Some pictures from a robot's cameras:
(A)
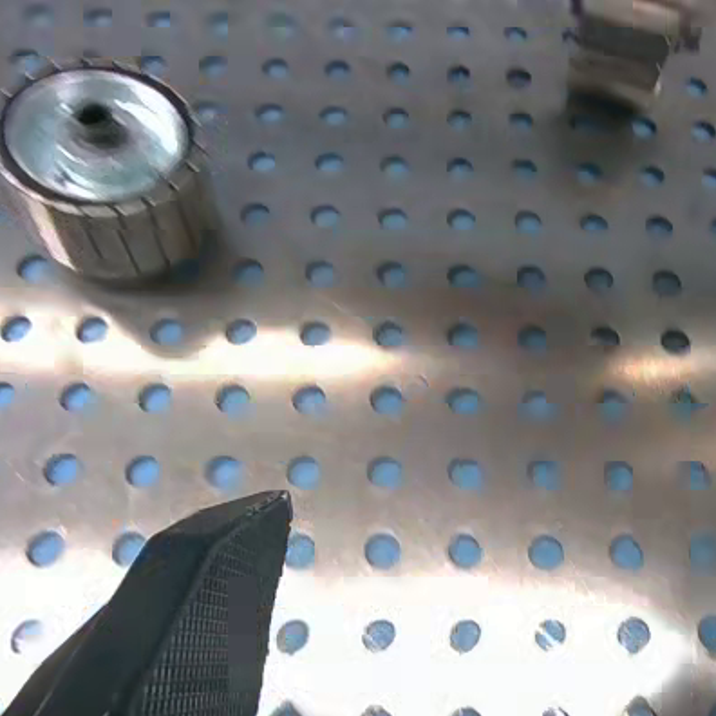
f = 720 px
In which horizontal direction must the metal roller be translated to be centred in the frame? right
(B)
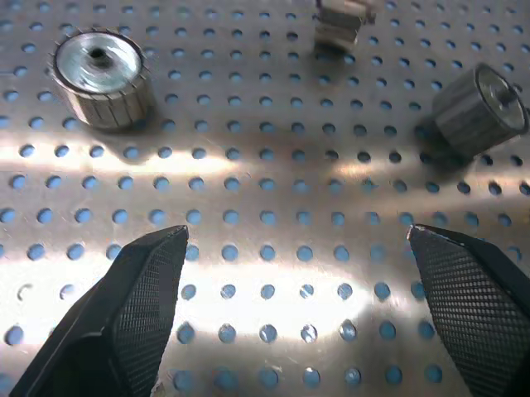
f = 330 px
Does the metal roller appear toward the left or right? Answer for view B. left
